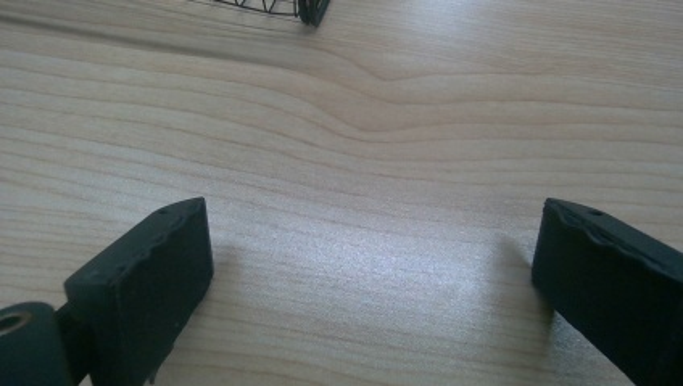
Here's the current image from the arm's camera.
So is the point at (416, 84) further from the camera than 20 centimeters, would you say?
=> no
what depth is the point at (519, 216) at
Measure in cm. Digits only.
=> 10.8
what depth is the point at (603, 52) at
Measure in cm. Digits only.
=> 13.8
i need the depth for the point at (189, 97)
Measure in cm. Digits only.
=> 12.8
